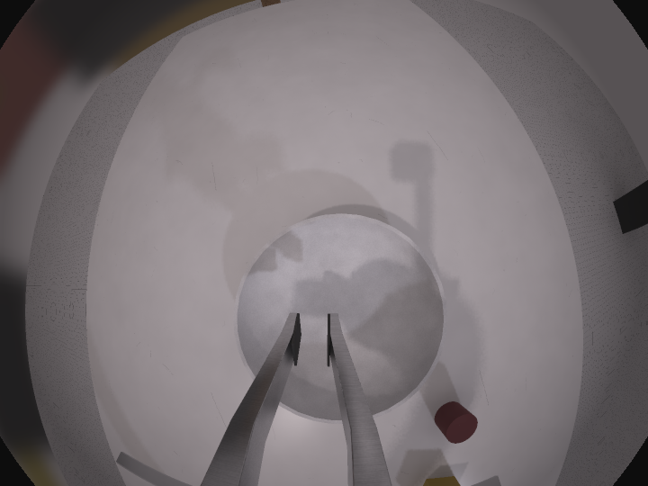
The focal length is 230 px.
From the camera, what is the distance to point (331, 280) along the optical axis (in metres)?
0.189

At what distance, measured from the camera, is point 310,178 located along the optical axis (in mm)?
222

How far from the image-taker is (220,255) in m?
0.211

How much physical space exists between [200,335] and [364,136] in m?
0.261

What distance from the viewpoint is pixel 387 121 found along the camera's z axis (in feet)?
0.764

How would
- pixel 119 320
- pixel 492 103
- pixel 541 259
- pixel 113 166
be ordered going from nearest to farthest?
pixel 541 259 < pixel 119 320 < pixel 492 103 < pixel 113 166

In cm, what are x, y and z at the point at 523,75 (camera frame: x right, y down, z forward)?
(186.0, -156.6, 120.7)

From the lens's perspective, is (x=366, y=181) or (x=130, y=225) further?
(x=130, y=225)

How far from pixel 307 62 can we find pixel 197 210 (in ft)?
0.877

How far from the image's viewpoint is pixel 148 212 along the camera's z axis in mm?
238

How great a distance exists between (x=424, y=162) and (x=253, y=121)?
204mm

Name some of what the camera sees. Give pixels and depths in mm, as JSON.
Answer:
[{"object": "bowl", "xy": [367, 301], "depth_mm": 182}, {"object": "cylinder", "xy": [455, 422], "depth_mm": 122}]

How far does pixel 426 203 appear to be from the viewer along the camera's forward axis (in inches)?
7.96

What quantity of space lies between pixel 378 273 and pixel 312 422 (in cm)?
14.3

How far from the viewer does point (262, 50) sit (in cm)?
31.0

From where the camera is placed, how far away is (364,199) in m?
0.210

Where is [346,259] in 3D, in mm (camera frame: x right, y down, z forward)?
(18, 13, 189)

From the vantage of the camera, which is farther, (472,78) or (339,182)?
(472,78)
